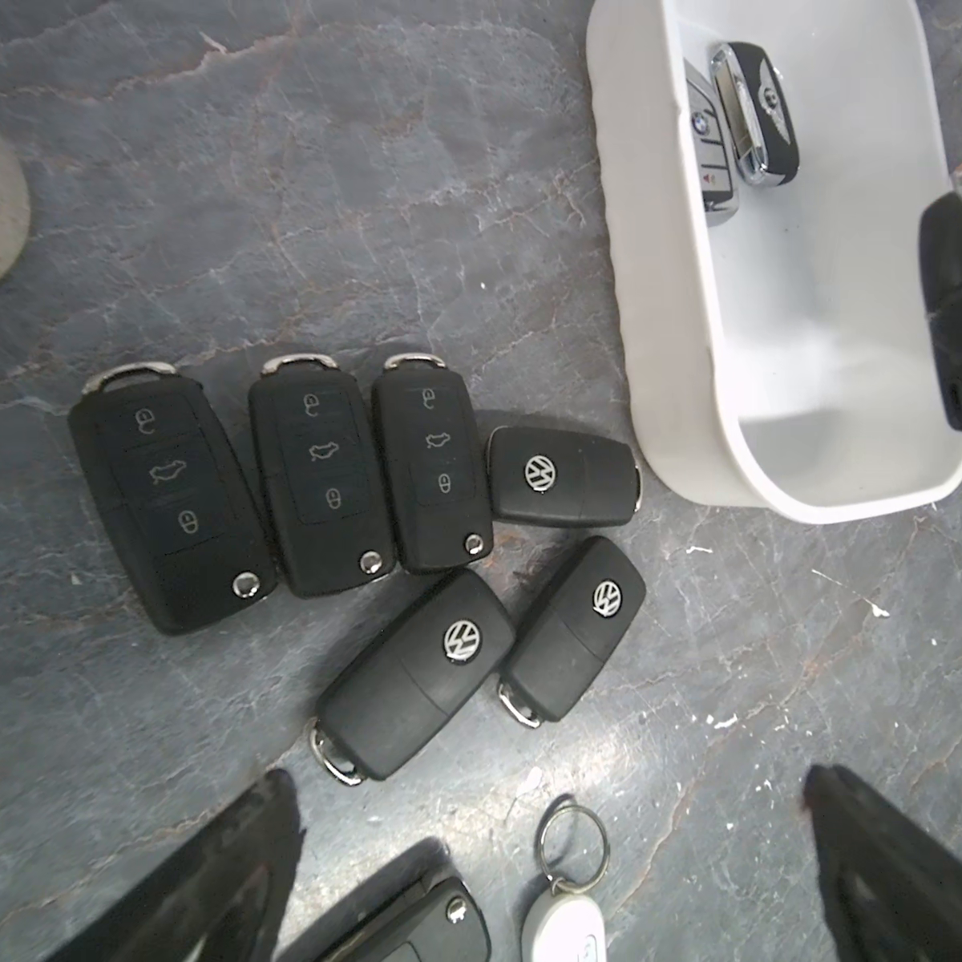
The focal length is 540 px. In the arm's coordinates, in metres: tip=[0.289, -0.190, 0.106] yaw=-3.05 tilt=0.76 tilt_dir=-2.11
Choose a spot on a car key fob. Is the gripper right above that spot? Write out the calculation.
Car key fob: at (154, 449)
Where the gripper would land: (422, 690)
Offset right in the picture ≈ -0.073 m
Offset up in the picture ≈ 0.064 m
Picture right, in the arm's axes = (cos(yaw), sin(yaw)) = (cos(-3.05), sin(-3.05)) = (-0.996, -0.091)
Picture up, in the arm's axes = (-sin(yaw), cos(yaw)) = (0.091, -0.996)
Move = offset right · picture right + offset up · picture up = -0.073 · (-0.996, -0.091) + 0.064 · (0.091, -0.996) = (0.079, -0.057) m
Goal = tip + move = (0.289, -0.190) + (0.079, -0.057) = (0.368, -0.247) m
Length of the move = √(0.079² + (-0.057)²) = 0.097 m
Lined up (within 0.02 m)? 0.097 ≥ 0.02, so no
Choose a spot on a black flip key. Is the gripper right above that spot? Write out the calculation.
Black flip key: at (587, 606)
Where the gripper would land: (422, 690)
Offset right in the picture ≈ 0.060 m
Offset up in the picture ≈ 0.022 m
Picture right, in the arm's axes = (cos(yaw), sin(yaw)) = (cos(-3.05), sin(-3.05)) = (-0.996, -0.091)
Picture up, in the arm's axes = (-sin(yaw), cos(yaw)) = (0.091, -0.996)
Move = offset right · picture right + offset up · picture up = 0.060 · (-0.996, -0.091) + 0.022 · (0.091, -0.996) = (-0.058, -0.027) m
Goal = tip + move = (0.289, -0.190) + (-0.058, -0.027) = (0.231, -0.217) m
Length of the move = √((-0.058)² + (-0.027)²) = 0.064 m
Lined up (within 0.02 m)? 0.064 ≥ 0.02, so no
